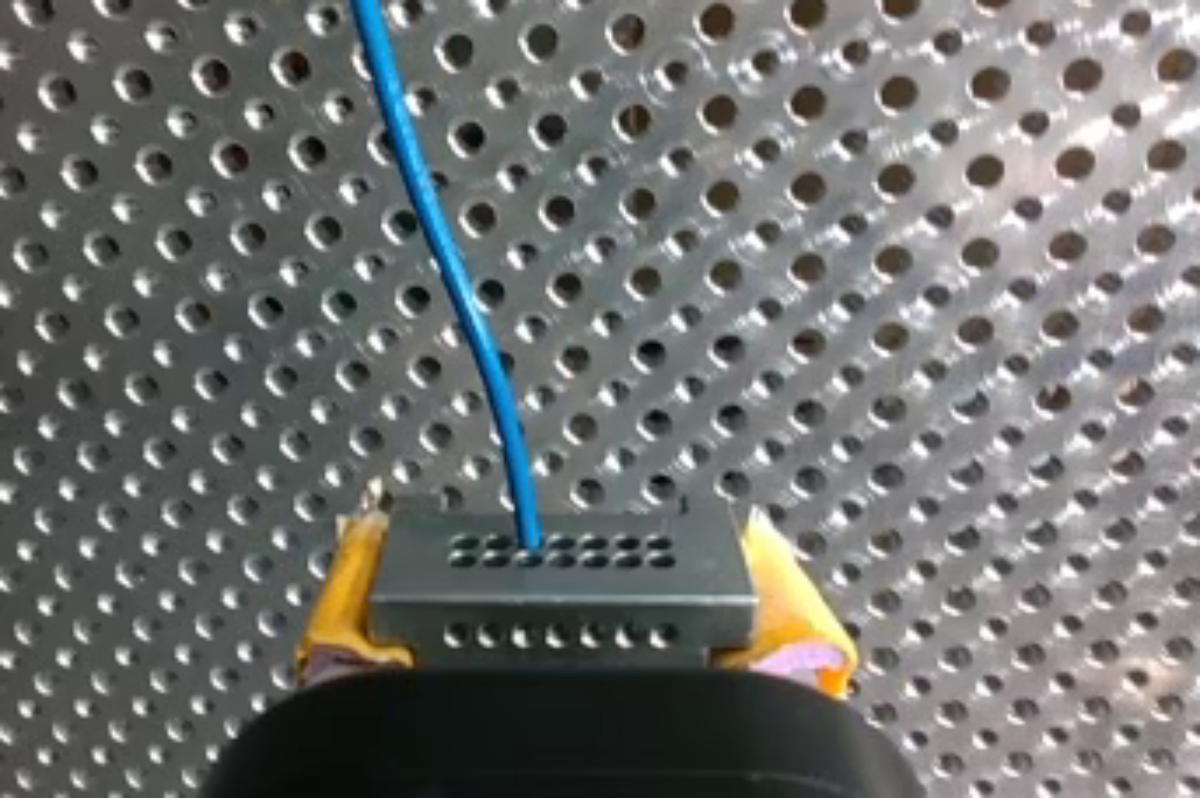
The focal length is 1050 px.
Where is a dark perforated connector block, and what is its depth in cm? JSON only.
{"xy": [631, 593], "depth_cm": 11.0}
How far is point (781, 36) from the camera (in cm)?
23.9
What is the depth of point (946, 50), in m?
0.240
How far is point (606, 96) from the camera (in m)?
0.248
